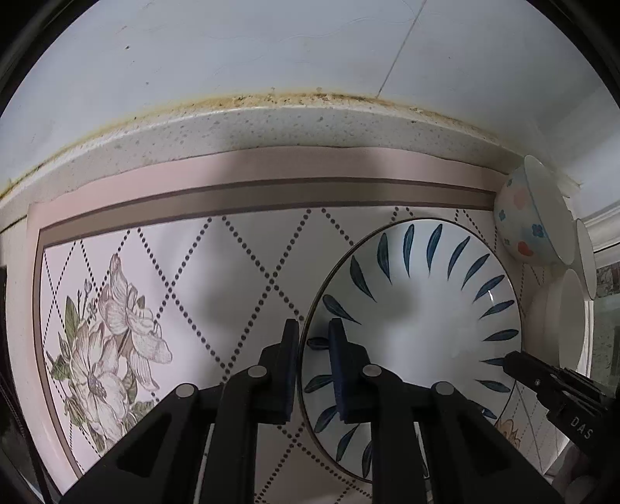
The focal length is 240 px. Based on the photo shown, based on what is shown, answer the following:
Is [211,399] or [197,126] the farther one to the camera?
[197,126]

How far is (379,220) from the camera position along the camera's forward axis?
0.540ft

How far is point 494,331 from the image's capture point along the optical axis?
145 millimetres

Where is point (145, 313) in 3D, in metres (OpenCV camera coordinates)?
(-0.111, 0.034, 0.129)

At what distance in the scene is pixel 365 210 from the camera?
6.50 inches

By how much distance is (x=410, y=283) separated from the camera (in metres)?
0.152

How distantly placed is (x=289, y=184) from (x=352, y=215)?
0.049 m

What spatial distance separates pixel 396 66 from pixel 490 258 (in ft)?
0.537

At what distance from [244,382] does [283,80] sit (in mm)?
182

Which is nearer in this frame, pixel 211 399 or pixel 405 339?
pixel 211 399

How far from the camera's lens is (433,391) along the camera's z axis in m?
0.067

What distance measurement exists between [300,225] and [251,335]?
0.077 m

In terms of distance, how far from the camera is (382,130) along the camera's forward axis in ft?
0.552

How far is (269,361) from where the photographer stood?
0.086m

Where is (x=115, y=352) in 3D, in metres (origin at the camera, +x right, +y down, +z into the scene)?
(-0.140, 0.064, 0.118)

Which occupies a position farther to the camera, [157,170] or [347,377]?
[157,170]

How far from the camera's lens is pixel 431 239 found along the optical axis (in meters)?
0.150

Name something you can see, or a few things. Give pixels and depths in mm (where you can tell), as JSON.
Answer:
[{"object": "white tiled wall", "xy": [271, 50]}, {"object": "floral bowl", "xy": [531, 217]}, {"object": "floral mat", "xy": [163, 279], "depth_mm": 136}, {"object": "speckled counter", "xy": [271, 128]}]
